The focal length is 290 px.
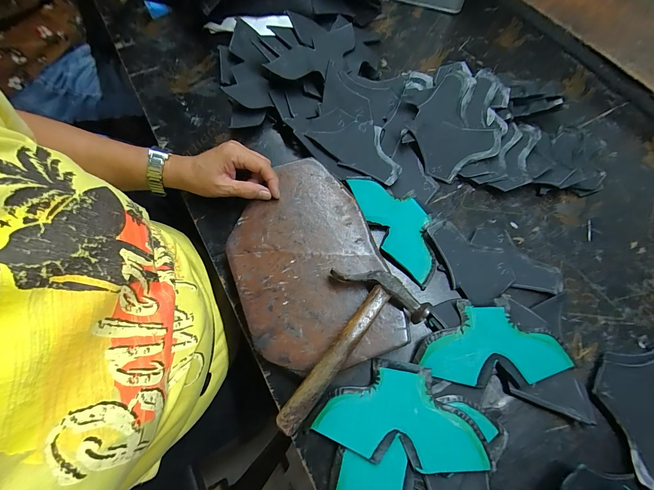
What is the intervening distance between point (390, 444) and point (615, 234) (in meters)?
0.413

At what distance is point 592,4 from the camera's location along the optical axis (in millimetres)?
533

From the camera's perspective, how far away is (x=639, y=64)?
47.5cm

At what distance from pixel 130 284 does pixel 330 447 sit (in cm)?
24.2

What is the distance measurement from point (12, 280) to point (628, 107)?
77.7 centimetres

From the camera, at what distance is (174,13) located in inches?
22.61

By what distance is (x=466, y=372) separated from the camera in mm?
305

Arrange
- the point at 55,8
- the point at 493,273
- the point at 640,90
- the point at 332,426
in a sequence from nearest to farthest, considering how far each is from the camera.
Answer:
the point at 332,426 → the point at 493,273 → the point at 640,90 → the point at 55,8

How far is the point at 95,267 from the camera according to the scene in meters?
0.201

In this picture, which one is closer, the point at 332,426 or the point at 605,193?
the point at 332,426

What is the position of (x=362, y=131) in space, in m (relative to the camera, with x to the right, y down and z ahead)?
(0.053, -0.169, 0.425)

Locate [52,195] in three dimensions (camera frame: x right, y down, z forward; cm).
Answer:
(-18.9, -3.4, 19.6)

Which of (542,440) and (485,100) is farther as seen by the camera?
(485,100)

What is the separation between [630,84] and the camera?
47.0cm

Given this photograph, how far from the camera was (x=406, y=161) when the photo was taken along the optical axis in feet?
1.355

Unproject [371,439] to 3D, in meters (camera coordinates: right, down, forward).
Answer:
(0.043, 0.189, 0.277)

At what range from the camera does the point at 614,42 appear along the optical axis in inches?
19.23

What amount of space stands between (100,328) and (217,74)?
0.468 metres

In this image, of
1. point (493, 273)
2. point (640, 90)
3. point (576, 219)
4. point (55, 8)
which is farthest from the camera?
point (55, 8)

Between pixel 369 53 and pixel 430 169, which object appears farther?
pixel 369 53

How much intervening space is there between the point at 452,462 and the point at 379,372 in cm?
9.8

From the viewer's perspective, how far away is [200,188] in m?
0.357

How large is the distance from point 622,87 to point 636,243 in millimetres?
286
